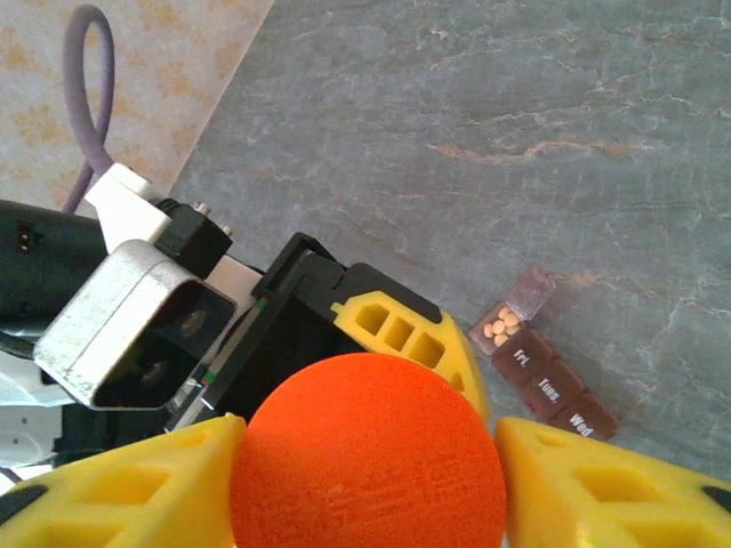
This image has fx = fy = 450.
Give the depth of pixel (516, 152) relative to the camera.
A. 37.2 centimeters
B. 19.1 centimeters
A.
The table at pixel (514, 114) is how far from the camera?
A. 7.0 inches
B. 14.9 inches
B.
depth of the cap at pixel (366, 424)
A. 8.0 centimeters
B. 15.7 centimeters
A.
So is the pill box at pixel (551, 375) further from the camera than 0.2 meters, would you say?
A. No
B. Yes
B.
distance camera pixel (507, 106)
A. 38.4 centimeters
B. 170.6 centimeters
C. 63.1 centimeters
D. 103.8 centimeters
A.
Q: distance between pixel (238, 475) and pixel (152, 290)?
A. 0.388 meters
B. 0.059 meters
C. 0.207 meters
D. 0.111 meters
B.
